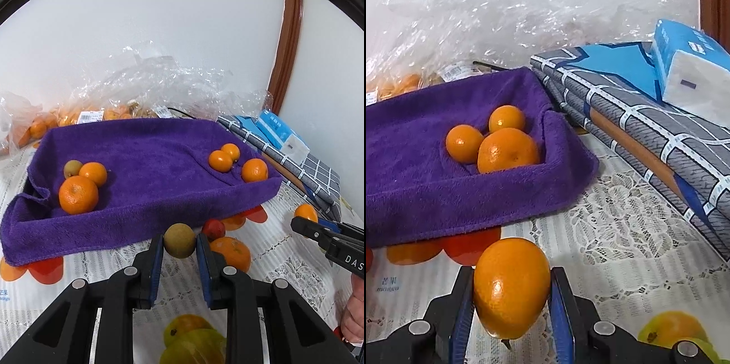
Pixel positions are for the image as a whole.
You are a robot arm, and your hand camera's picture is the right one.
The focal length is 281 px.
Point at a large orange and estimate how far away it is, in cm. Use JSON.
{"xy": [510, 286], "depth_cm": 9.8}
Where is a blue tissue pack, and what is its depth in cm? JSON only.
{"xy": [698, 76], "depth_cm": 18.3}
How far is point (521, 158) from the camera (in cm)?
17.7
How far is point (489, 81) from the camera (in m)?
0.30
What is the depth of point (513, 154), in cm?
17.6
